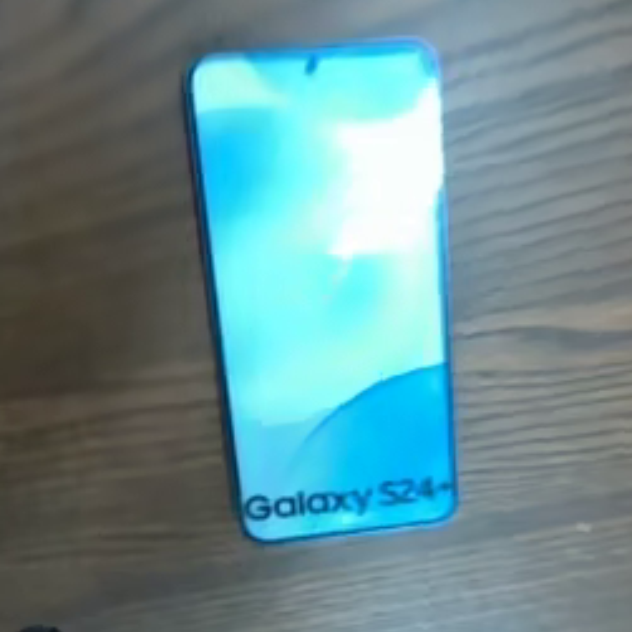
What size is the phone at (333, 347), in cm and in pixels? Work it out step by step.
Actual size: about 15.6 cm
Opposite edges: (311, 49), (348, 531)
Size in the image = sqrt((348 - 311)^2 + (531 - 49)^2) = 483 px
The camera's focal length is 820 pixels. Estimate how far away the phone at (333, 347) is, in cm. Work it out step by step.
Depth = focal length * actual size / size in the image = 820 * 15.6 / 483 = 26.5 cm
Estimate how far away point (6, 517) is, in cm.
27.1
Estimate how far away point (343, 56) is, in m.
0.247
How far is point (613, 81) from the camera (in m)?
0.271
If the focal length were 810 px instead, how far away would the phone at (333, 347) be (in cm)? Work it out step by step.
Depth = focal length * actual size / size in the image = 810 * 15.6 / 483 = 26.2 cm
